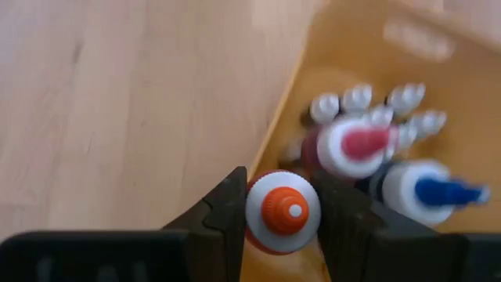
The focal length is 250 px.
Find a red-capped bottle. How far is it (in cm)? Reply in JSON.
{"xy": [354, 146], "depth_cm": 10.9}
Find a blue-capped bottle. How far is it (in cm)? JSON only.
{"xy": [427, 188], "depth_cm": 10.2}
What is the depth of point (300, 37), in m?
0.23
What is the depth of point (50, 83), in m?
0.20
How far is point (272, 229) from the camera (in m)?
0.08
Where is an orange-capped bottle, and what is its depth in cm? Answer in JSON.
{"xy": [282, 211], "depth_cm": 8.1}
